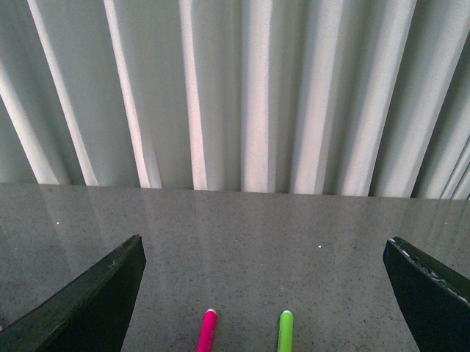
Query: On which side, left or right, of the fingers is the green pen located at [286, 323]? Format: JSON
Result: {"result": "right"}
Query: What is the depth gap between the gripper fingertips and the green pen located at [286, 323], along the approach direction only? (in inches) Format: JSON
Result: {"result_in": 5.8}
